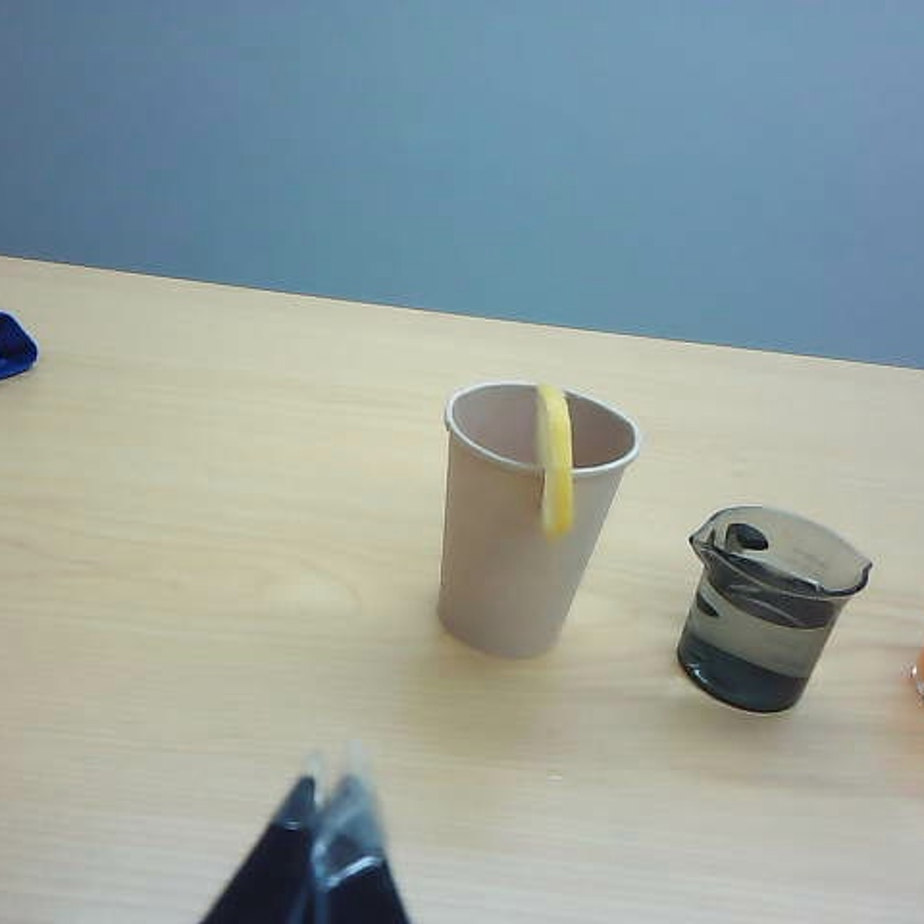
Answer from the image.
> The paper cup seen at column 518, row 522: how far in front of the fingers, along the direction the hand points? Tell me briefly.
About 0.19 m, forward only.
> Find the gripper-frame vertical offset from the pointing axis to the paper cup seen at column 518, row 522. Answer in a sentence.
You'd move 0.09 m down.
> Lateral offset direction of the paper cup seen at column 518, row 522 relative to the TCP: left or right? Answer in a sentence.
For the paper cup seen at column 518, row 522, it's right.
